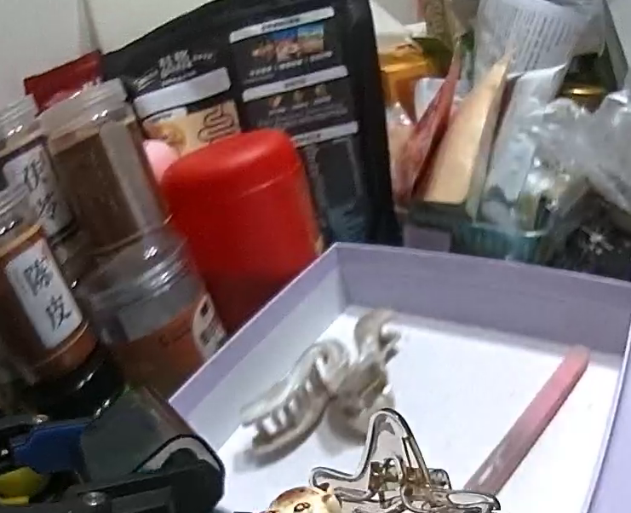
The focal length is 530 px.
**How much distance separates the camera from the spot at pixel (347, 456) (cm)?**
28 cm

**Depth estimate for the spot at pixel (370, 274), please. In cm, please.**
39 cm

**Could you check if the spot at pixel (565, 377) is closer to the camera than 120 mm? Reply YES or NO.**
NO

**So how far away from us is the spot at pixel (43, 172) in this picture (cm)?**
32 cm

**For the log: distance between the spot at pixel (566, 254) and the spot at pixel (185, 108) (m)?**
0.36 m

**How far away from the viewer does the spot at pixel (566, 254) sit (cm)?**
44 cm

